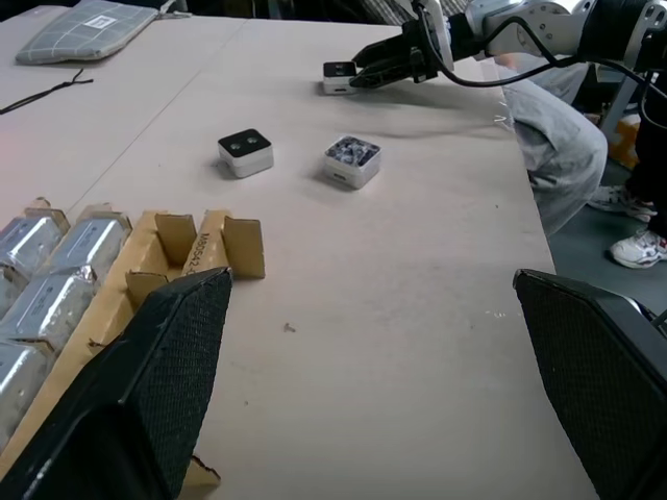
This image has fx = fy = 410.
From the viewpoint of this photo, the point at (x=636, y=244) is 1.190 meters away.
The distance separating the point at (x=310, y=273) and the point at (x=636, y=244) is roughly 1.277 meters.
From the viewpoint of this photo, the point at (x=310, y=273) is 0.285 meters away.
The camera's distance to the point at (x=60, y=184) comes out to 0.357 meters.
